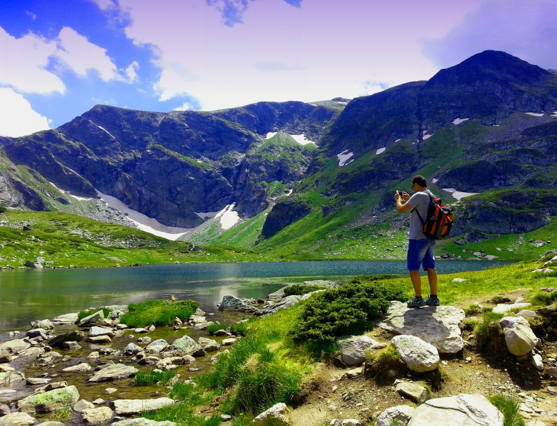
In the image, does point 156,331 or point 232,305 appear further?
point 232,305

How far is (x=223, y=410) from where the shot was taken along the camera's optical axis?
10891mm

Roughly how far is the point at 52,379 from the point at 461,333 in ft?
64.9

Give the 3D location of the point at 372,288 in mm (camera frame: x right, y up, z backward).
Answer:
(4295, -3427, -14188)

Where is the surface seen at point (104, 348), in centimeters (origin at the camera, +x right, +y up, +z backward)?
(-1285, -999, -2294)

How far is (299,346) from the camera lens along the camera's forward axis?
12.2 m

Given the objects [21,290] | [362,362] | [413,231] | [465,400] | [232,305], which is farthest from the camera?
[21,290]

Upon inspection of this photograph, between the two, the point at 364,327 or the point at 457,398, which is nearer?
the point at 457,398

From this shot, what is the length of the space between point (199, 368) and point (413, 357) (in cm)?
1289

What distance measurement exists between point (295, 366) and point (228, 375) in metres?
3.76

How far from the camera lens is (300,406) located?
9484 millimetres

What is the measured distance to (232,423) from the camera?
9695 mm

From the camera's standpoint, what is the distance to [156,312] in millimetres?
33188

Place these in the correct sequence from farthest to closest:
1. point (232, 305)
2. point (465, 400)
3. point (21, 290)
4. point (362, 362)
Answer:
point (21, 290)
point (232, 305)
point (362, 362)
point (465, 400)

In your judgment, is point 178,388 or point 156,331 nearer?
point 178,388

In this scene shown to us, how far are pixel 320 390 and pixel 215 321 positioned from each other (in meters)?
25.4

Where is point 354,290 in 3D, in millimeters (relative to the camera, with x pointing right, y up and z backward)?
(3444, -3503, -14133)

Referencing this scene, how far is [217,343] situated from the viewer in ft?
73.0

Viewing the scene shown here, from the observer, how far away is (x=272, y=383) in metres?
10.3

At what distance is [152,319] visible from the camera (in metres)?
31.6

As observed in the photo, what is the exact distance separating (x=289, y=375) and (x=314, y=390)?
94 centimetres

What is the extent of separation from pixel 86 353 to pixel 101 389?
850 cm

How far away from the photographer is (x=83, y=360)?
20109 millimetres
